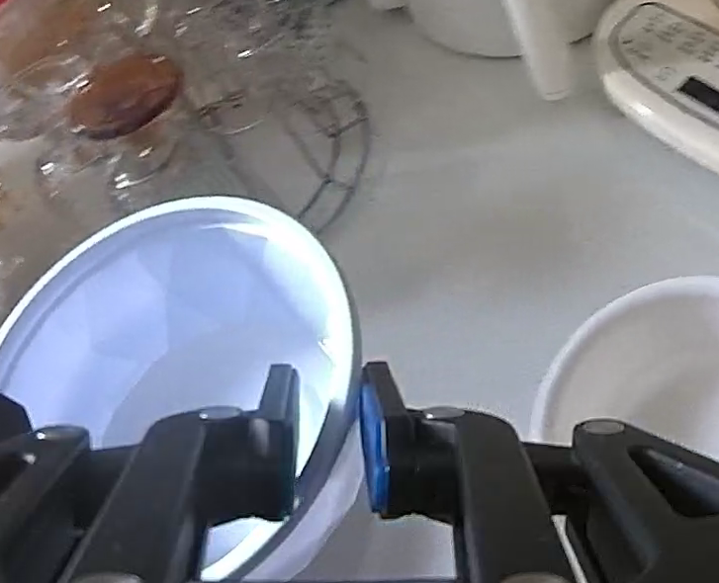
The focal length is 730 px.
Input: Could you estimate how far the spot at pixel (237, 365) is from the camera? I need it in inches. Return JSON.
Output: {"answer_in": 7.3}
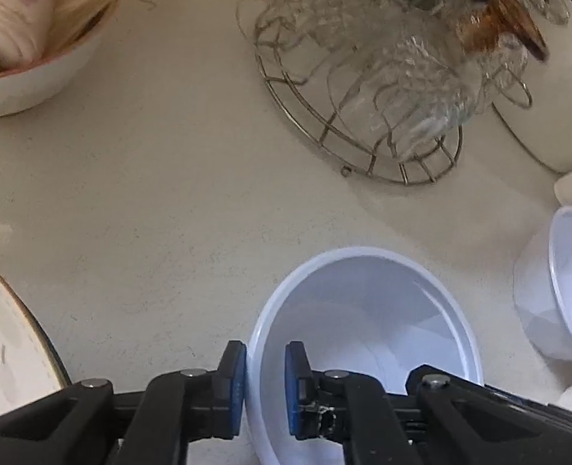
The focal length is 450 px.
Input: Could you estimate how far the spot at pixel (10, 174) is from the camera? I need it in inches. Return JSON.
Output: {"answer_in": 7.4}
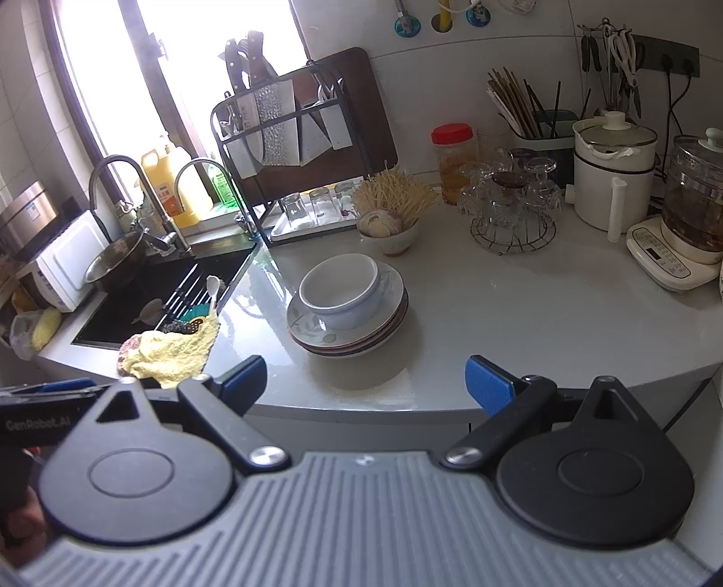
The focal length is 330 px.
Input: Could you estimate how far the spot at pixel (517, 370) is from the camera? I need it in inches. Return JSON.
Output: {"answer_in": 15.1}
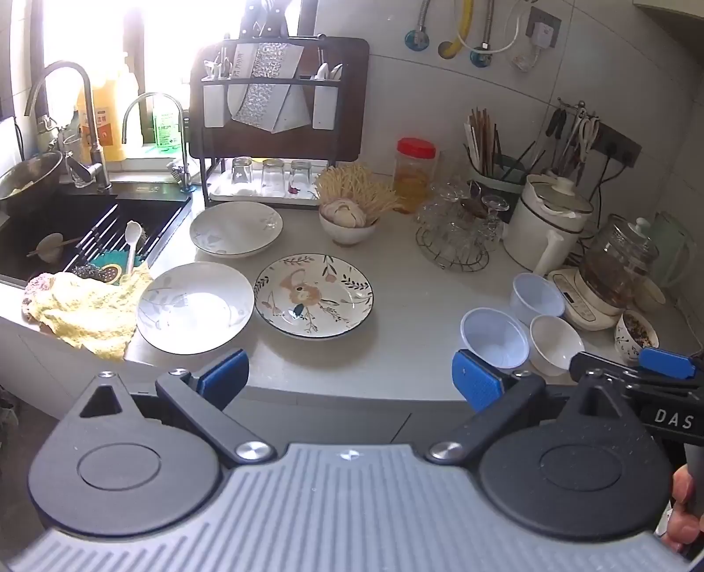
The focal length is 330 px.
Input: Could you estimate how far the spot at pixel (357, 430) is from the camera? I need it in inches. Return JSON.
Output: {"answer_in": 20.0}
